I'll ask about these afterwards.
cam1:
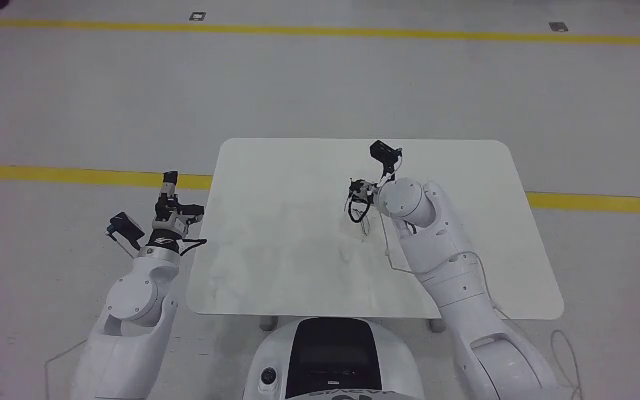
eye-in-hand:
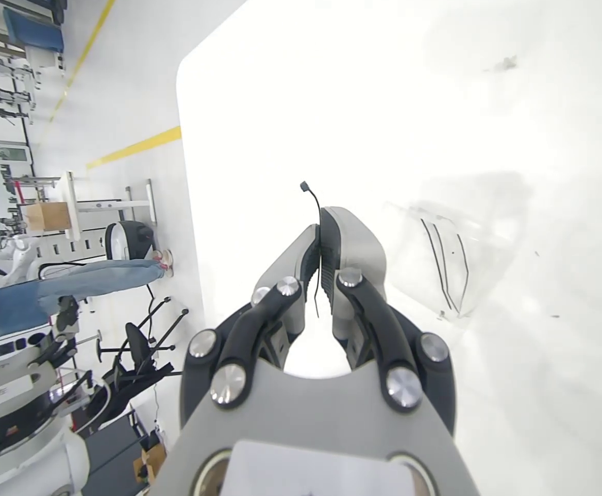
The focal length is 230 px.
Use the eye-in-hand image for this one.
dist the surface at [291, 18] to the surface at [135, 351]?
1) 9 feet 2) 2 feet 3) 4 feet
1

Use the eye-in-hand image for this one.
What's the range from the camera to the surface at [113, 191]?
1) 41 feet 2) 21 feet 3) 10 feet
3

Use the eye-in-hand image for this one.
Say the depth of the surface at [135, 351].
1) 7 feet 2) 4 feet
1

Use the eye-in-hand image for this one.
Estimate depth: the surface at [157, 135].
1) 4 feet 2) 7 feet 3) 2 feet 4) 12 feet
2

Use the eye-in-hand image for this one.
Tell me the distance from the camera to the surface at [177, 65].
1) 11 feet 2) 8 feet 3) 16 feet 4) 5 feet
4

